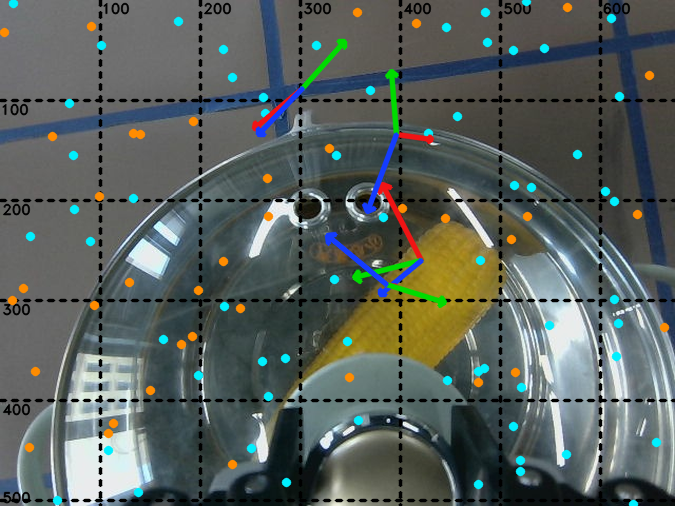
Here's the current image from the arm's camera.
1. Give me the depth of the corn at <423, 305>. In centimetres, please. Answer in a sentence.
The corn at <423, 305> sits 23.5 centimeters from the camera.
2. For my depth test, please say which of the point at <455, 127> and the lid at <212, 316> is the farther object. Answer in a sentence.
In terms of distance to the camera, between the point at <455, 127> and the lid at <212, 316> the larger belongs to the point at <455, 127>.
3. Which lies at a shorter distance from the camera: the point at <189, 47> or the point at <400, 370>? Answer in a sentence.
Of the two, the point at <189, 47> and the point at <400, 370>, the one nearest the camera is the point at <400, 370>.
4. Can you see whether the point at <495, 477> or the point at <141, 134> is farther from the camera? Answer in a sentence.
Between the point at <495, 477> and the point at <141, 134>, the greater distance from the camera belongs to the point at <141, 134>.
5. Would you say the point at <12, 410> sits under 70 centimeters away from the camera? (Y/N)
Y.
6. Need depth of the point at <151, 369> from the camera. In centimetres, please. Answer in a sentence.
Looking through the camera, the point at <151, 369> is about 22.9 centimeters away.
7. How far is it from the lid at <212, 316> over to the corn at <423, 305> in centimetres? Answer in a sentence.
The lid at <212, 316> and the corn at <423, 305> are 11.2 centimeters apart.
